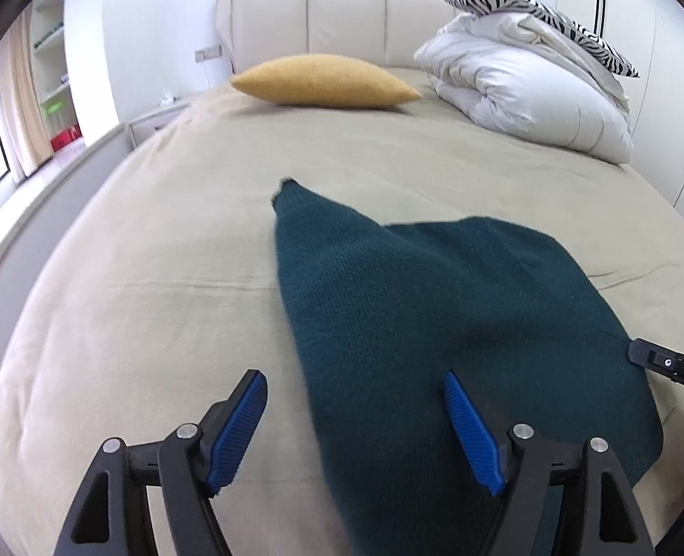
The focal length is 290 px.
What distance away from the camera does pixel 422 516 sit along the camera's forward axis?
79 millimetres

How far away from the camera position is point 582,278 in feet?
0.624

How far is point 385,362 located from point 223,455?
0.080 meters

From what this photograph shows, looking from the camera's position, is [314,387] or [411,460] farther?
[314,387]

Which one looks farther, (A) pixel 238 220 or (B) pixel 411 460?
(A) pixel 238 220

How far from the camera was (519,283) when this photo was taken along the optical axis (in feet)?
0.582

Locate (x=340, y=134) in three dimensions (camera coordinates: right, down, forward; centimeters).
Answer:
(-0.5, -23.7, 43.9)

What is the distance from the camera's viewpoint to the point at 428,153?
39.9 cm

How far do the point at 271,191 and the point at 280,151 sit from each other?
0.122 m

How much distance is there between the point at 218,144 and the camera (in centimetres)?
42.4

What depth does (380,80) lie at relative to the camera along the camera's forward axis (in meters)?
0.531

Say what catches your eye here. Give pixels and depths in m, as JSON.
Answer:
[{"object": "yellow pillow", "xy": [324, 83], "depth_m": 0.517}, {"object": "green sweater", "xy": [428, 327], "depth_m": 0.137}, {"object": "bed", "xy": [163, 260], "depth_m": 0.227}, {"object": "white duvet", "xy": [523, 94], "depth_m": 0.442}]

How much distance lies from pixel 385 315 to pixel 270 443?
91mm

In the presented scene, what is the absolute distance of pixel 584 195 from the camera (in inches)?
14.39

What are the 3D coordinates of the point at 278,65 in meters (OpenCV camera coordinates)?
(-0.143, -0.464, 0.497)

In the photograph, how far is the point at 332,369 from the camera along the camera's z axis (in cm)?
12.9

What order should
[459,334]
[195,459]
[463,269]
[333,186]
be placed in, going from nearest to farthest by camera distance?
[195,459]
[459,334]
[463,269]
[333,186]

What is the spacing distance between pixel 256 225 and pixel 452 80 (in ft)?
2.535
